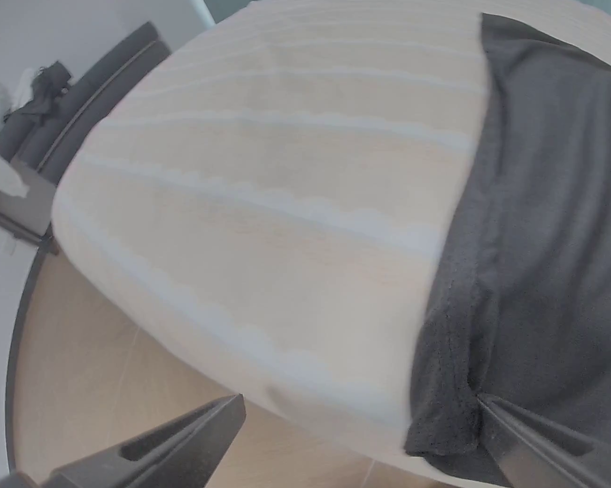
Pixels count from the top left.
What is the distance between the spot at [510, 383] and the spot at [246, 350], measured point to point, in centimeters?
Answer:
12.3cm
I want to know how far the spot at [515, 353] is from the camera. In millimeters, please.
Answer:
69mm
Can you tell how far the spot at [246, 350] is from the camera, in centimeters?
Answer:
11.6cm
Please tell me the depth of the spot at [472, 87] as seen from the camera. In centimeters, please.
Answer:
15.0cm
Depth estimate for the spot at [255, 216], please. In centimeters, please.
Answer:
14.8cm
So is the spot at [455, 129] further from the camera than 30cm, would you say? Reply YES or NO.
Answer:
NO
